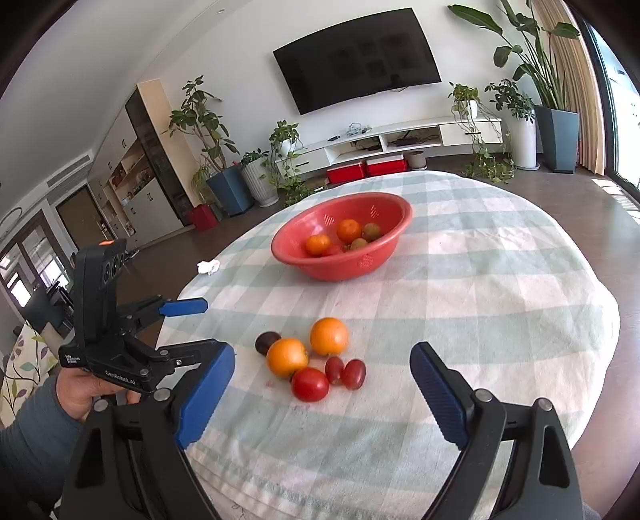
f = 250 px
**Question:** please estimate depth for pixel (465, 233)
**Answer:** From the viewpoint of this photo, pixel (465, 233) is 11.7 inches away.

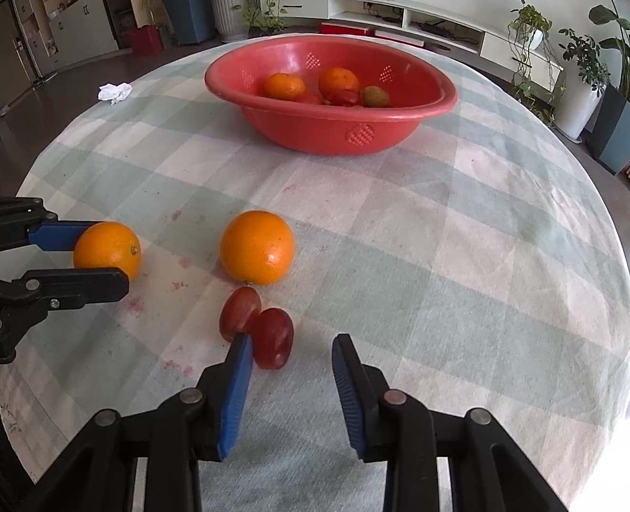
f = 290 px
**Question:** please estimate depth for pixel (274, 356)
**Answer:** From the viewpoint of this photo, pixel (274, 356) is 4.7 inches away.

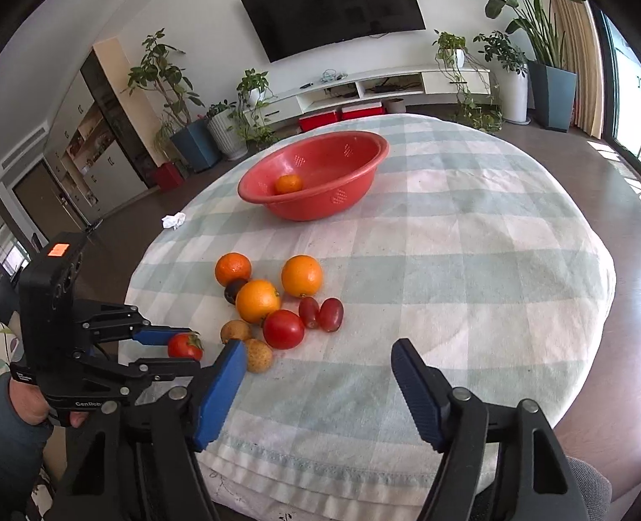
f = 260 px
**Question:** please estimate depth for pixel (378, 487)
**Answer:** From the viewpoint of this photo, pixel (378, 487) is 4.0 inches away.

